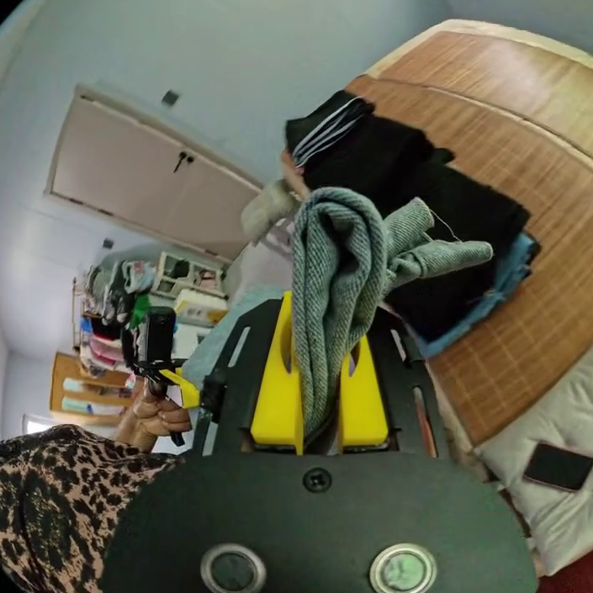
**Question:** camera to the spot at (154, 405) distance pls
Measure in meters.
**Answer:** It's roughly 0.278 meters from the lens.

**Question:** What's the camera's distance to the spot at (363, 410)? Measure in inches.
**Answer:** 2.5 inches.

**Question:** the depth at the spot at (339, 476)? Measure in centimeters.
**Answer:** Depth: 4.3 centimeters.

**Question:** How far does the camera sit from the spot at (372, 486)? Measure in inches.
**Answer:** The camera is 1.6 inches from the spot at (372, 486).

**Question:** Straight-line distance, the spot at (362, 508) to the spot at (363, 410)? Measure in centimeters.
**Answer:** roughly 3.0 centimeters

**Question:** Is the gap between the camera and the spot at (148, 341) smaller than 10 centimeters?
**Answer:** no

